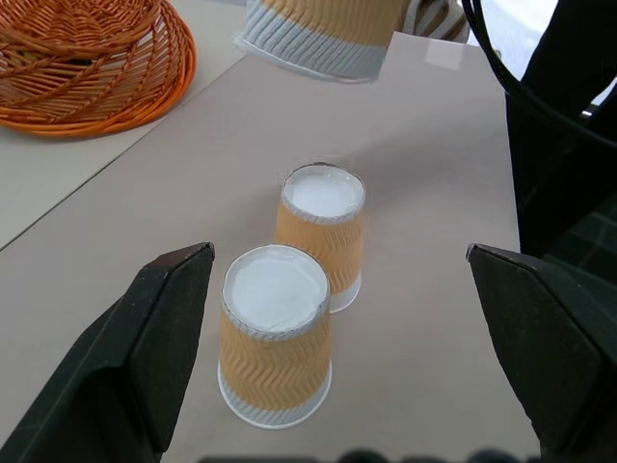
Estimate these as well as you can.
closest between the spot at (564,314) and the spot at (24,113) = spot at (564,314)
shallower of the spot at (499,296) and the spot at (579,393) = spot at (579,393)
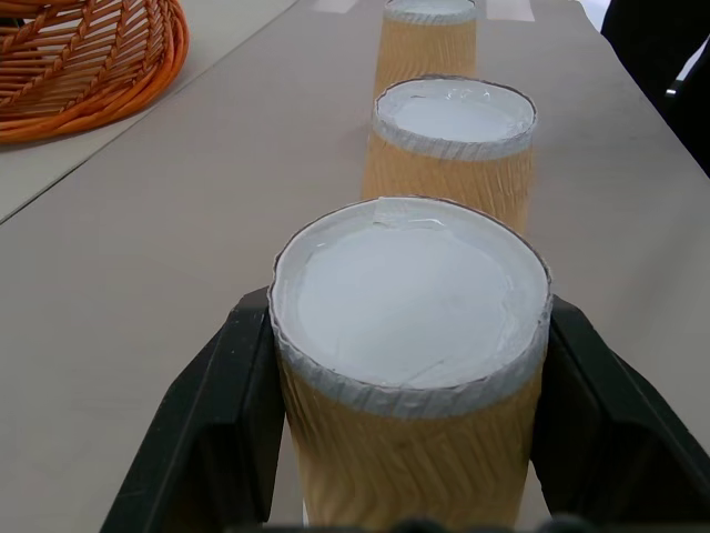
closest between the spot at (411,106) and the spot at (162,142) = spot at (411,106)
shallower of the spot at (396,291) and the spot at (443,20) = spot at (396,291)
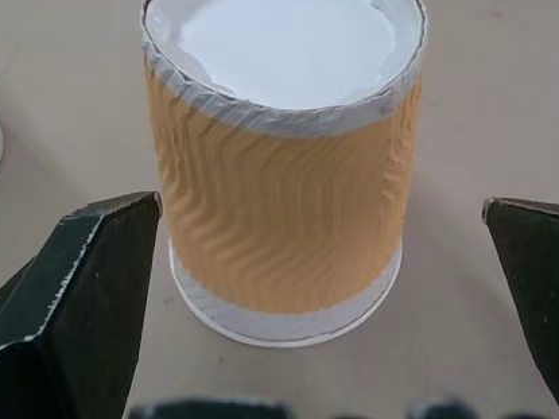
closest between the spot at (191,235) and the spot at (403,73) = spot at (403,73)
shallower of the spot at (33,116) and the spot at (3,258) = spot at (3,258)
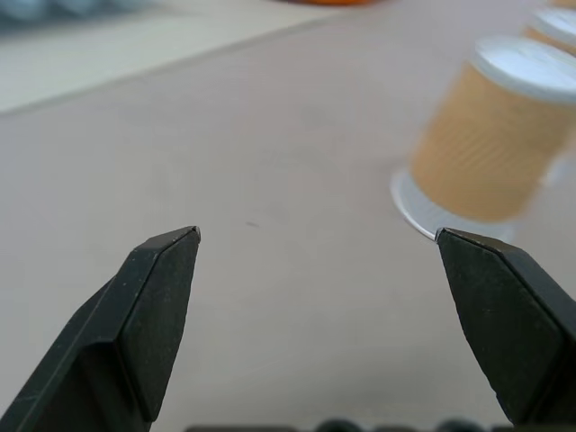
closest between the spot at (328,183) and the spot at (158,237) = spot at (158,237)
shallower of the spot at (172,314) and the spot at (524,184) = spot at (172,314)
